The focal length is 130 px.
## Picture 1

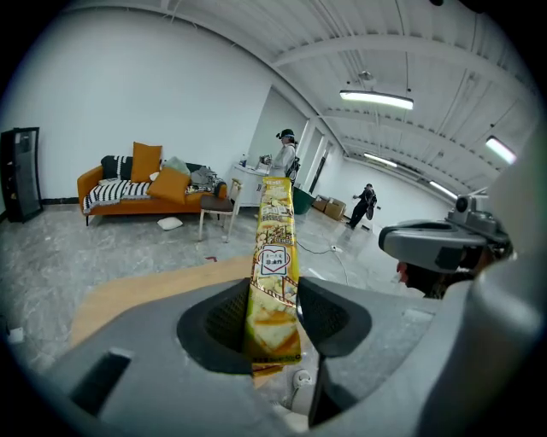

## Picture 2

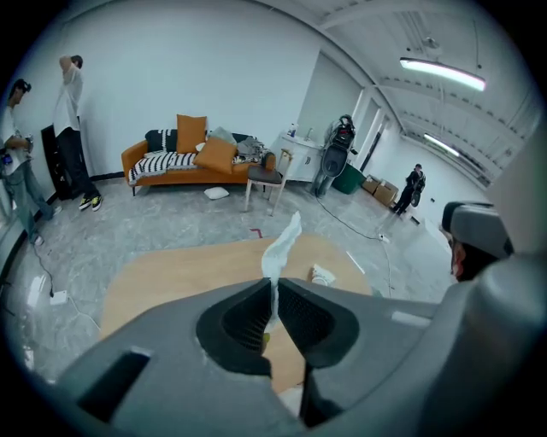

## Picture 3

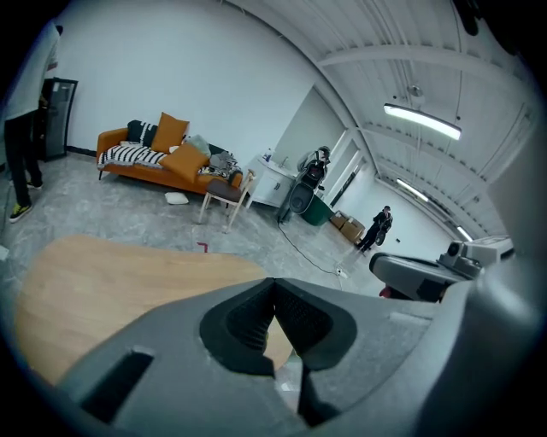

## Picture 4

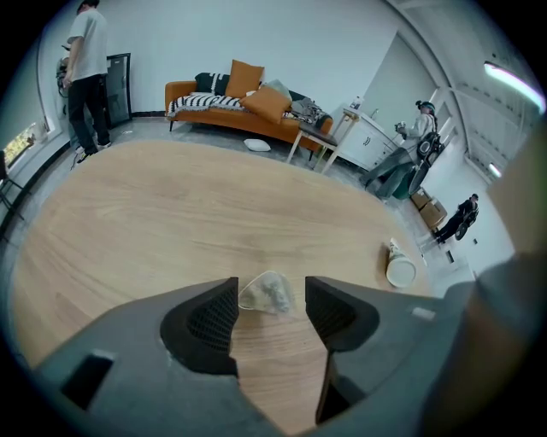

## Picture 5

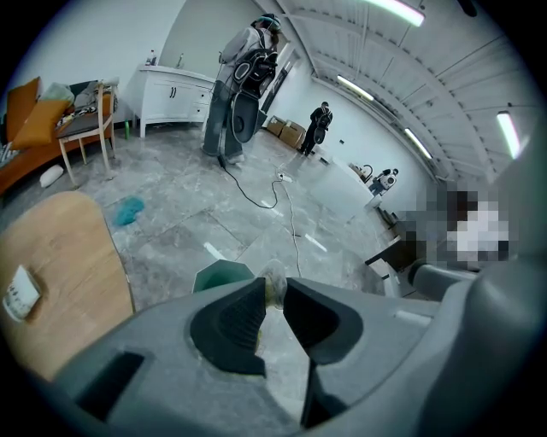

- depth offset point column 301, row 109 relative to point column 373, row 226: 1.48 m
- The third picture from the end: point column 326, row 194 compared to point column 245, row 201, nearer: point column 245, row 201
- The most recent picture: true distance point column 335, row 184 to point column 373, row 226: 1.87 m
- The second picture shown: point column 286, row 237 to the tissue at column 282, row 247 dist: 0.01 m
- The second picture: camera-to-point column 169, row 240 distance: 0.86 m
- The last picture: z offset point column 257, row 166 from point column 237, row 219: 0.74 m
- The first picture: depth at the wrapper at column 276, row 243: 0.10 m
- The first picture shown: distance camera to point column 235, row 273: 0.55 m
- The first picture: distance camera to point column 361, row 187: 4.73 m
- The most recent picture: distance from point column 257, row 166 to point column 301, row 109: 4.20 m
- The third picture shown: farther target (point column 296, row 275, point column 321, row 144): point column 321, row 144
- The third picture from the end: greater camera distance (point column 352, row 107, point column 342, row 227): point column 342, row 227
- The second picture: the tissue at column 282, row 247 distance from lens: 0.12 m
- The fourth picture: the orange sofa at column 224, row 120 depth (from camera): 1.03 m
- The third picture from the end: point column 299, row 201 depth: 2.00 m
